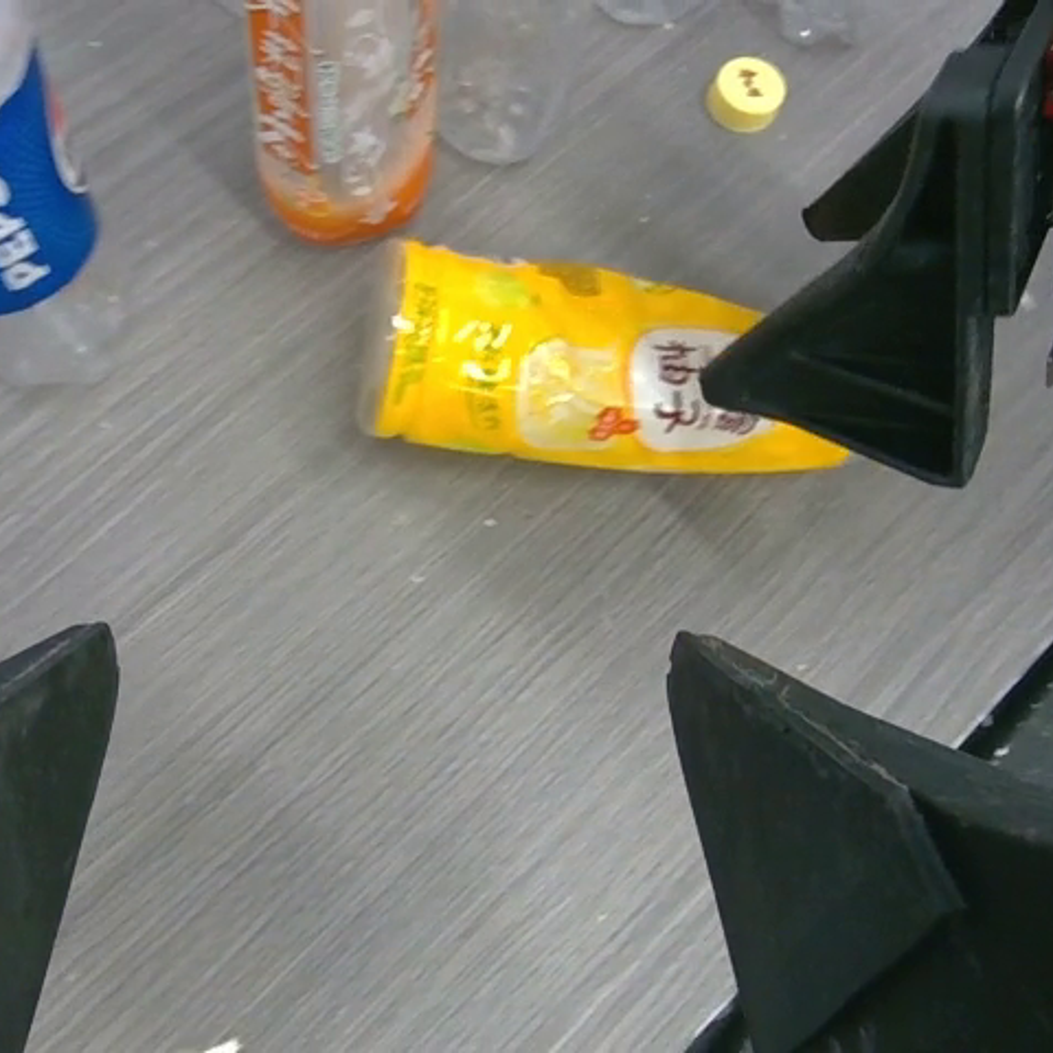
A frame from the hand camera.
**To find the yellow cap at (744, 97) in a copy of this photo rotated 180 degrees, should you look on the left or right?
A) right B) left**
B

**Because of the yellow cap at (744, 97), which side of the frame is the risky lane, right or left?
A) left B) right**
B

